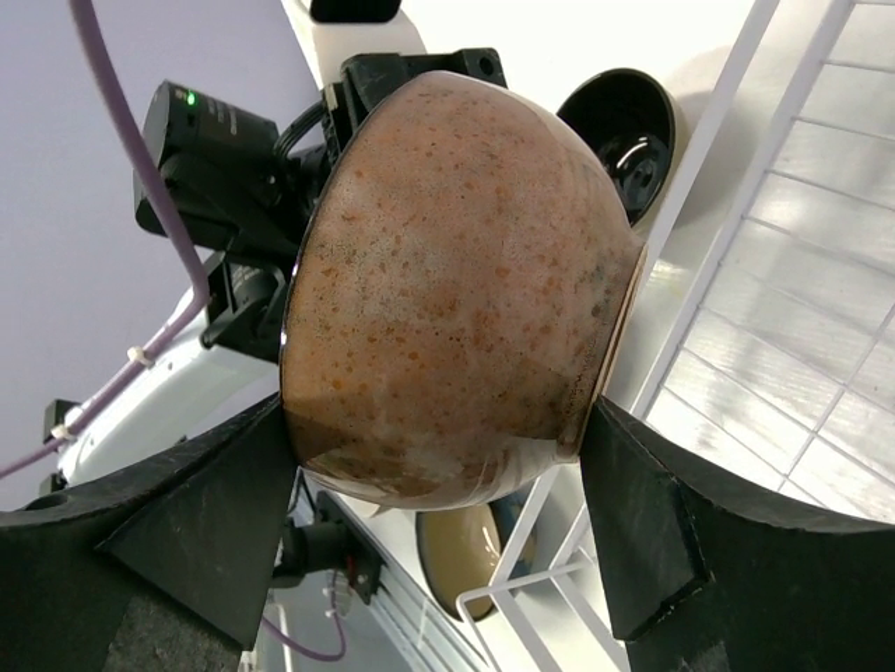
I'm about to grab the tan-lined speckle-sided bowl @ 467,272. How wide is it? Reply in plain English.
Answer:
It measures about 75 mm.
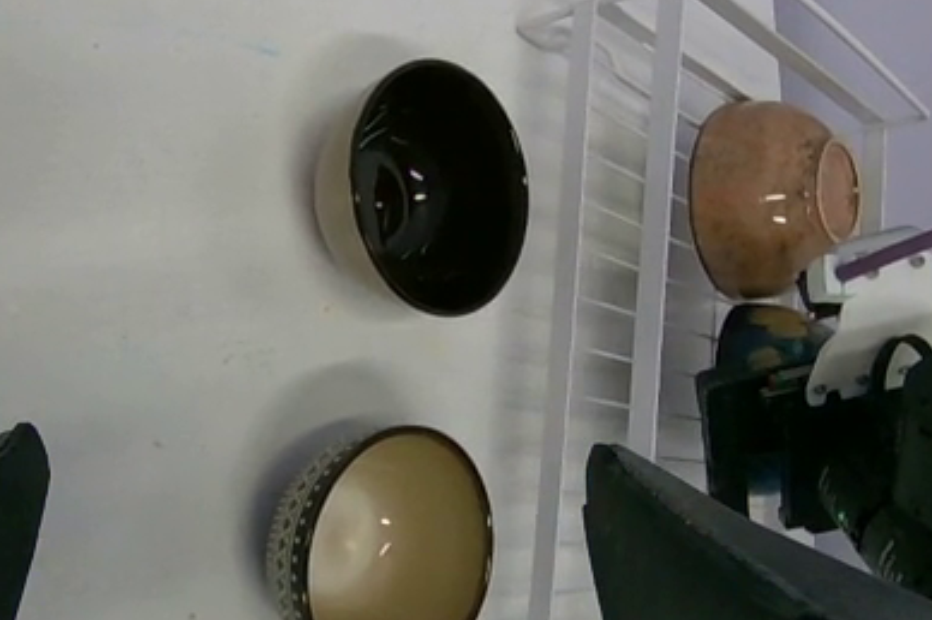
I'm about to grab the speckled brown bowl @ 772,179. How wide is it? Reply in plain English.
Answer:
It measures about 109 mm.
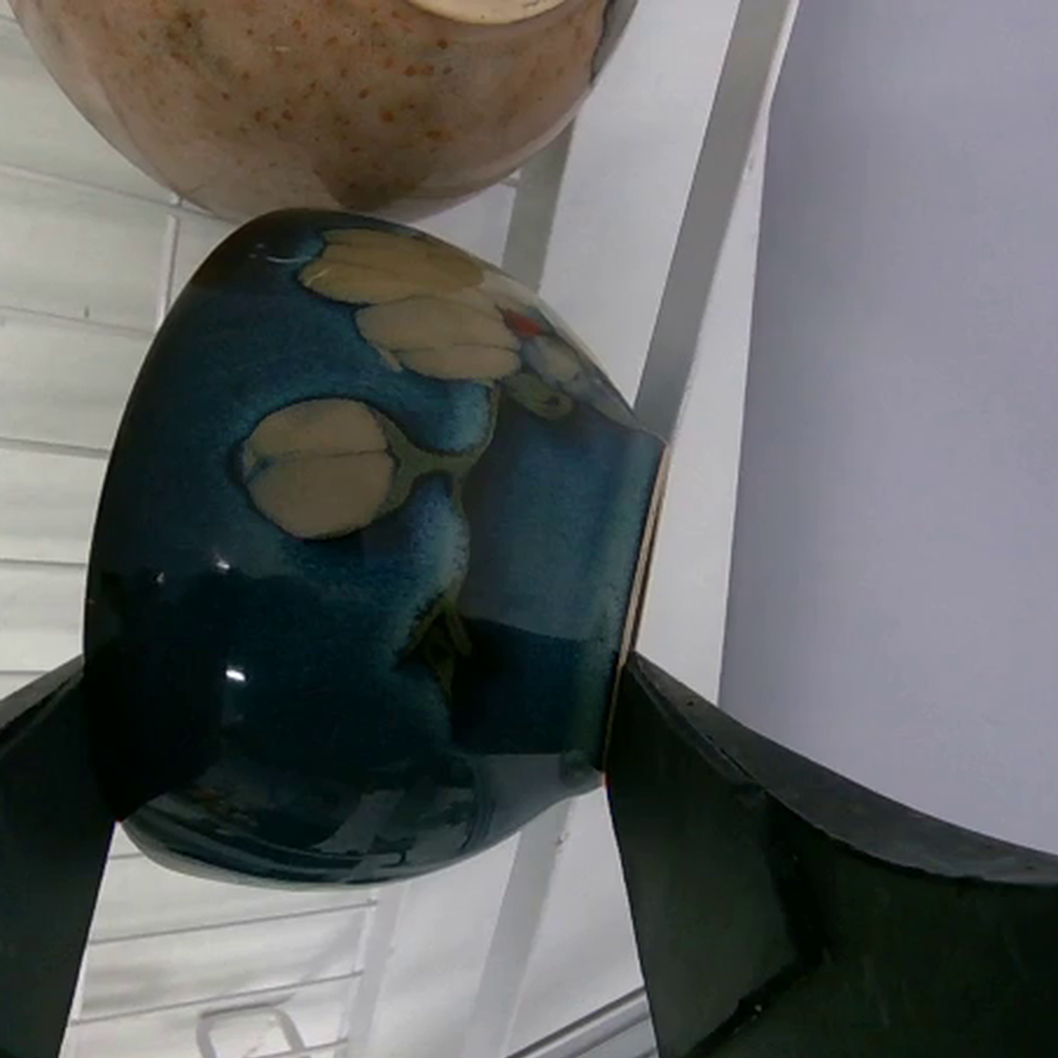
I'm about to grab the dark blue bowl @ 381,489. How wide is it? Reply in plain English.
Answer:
It measures about 76 mm.
